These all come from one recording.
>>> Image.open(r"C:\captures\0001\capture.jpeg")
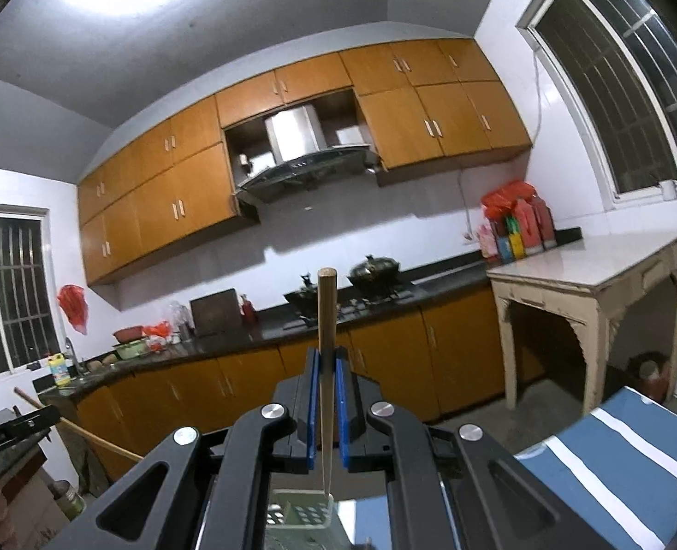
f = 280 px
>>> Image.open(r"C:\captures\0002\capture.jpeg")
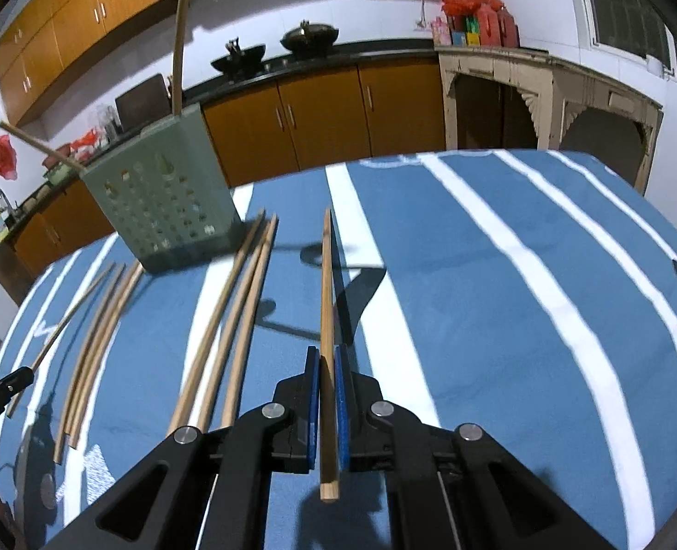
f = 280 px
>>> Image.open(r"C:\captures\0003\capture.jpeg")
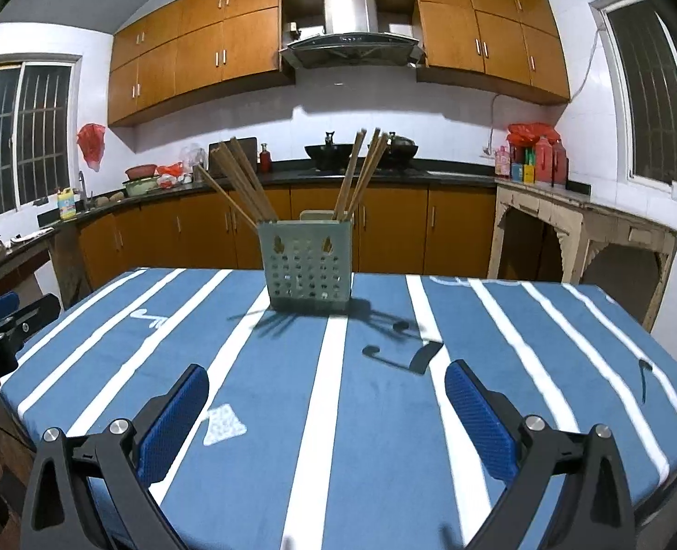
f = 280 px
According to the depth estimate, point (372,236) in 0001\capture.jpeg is 2.0 meters from the camera.
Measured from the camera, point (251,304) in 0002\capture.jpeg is 0.2 meters away.
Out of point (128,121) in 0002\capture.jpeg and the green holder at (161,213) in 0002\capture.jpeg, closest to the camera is the green holder at (161,213) in 0002\capture.jpeg.
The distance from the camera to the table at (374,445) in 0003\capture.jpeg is 0.2 meters.
